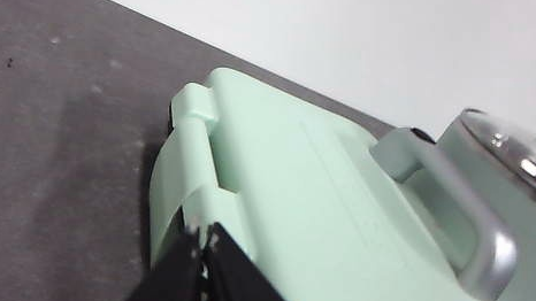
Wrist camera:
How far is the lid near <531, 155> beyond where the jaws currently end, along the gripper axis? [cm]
Estimated 23.9 centimetres.

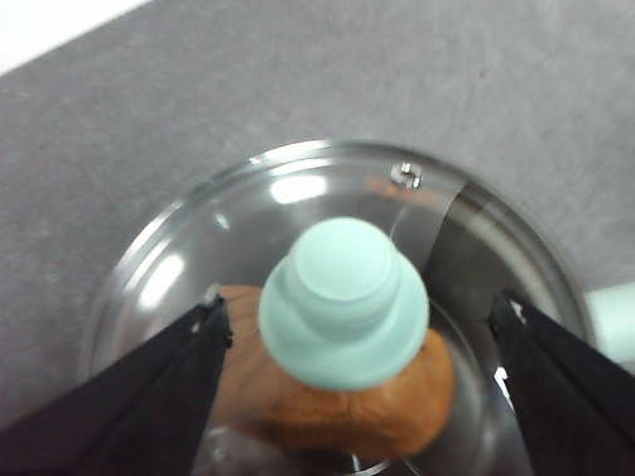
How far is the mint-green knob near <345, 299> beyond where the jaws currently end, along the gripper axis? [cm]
Estimated 2.2 centimetres.

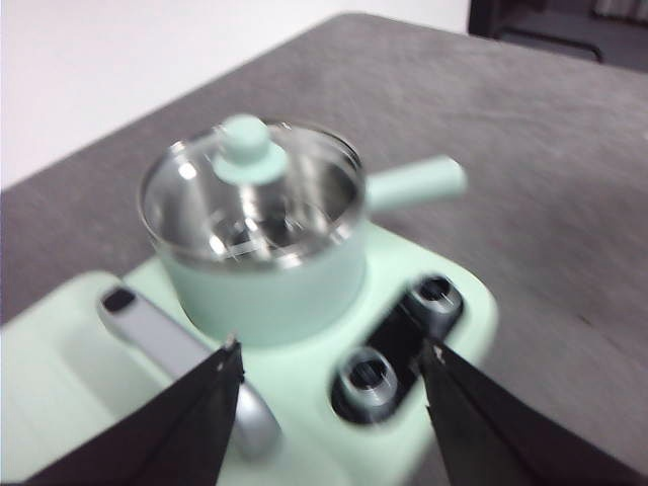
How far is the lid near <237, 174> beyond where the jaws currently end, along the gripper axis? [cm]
Estimated 19.2 centimetres.

